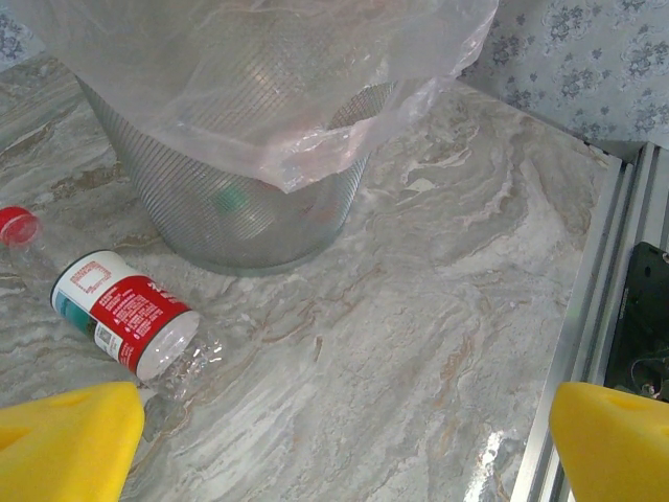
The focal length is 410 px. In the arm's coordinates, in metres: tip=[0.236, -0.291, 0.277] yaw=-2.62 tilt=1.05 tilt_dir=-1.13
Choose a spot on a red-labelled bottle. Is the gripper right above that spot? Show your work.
Red-labelled bottle: pixel (120, 309)
Where the gripper would land: (300, 491)
Error right in the picture: about -0.139 m
Error up in the picture: about 0.108 m
Picture right, in the arm's axes = (cos(yaw), sin(yaw)) = (cos(-2.62), sin(-2.62)) = (-0.867, -0.498)
Picture up, in the arm's axes = (-sin(yaw), cos(yaw)) = (0.498, -0.867)
Move = error right * picture right + error up * picture up = -0.139 * (-0.867, -0.498) + 0.108 * (0.498, -0.867) = (0.174, -0.024) m
New position = tip + move = (0.236, -0.291) + (0.174, -0.024) = (0.410, -0.315) m
Length of the move = sqrt(0.174^2 + (-0.024)^2) = 0.176 m
Lined up (within 0.02 m)? 0.176 >= 0.02, so no
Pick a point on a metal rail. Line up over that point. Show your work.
Metal rail: pixel (596, 345)
Where the gripper would land: (300, 491)
Error right in the picture: about 0.292 m
Error up in the picture: about 0.131 m
Picture right, in the arm's axes = (cos(yaw), sin(yaw)) = (cos(-2.62), sin(-2.62)) = (-0.867, -0.498)
Picture up, in the arm's axes = (-sin(yaw), cos(yaw)) = (0.498, -0.867)
Move = error right * picture right + error up * picture up = 0.292 * (-0.867, -0.498) + 0.131 * (0.498, -0.867) = (-0.188, -0.259) m
New position = tip + move = (0.236, -0.291) + (-0.188, -0.259) = (0.048, -0.550) m
Length of the move = sqrt((-0.188)^2 + (-0.259)^2) = 0.320 m
Lined up already (within 0.02 m)? 0.320 >= 0.02, so no
